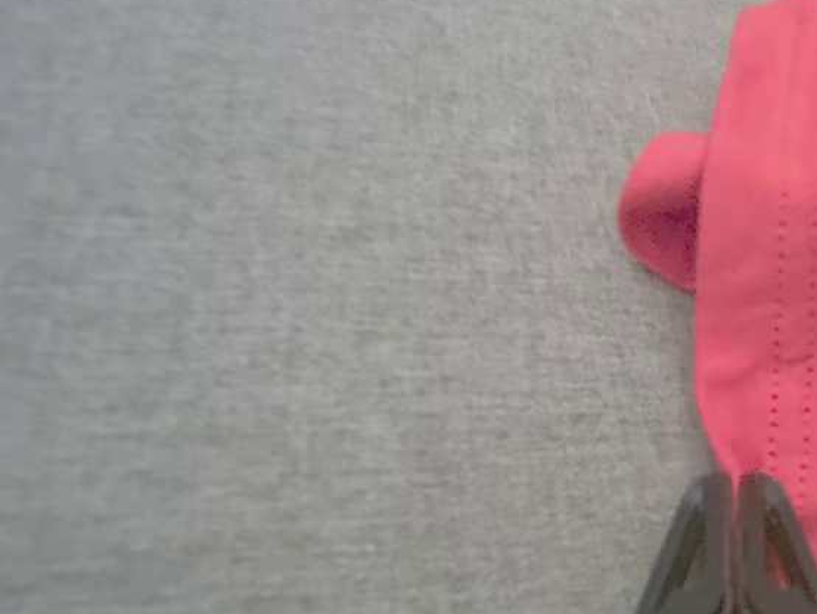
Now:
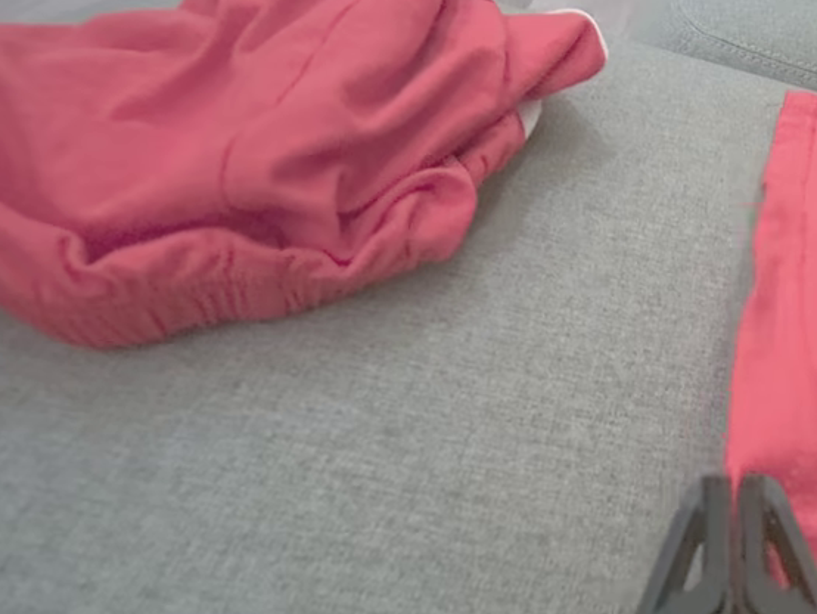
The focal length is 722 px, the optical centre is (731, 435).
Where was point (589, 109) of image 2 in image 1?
out of view
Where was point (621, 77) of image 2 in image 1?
out of view
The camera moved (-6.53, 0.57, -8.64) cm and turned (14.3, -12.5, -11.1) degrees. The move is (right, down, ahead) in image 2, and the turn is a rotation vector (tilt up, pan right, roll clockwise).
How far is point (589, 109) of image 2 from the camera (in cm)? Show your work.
In image 1: out of view, so can't triangulate
Estimated depth ≈ 28.6 cm
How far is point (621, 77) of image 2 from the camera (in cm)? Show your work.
In image 1: out of view, so can't triangulate
Estimated depth ≈ 32.1 cm
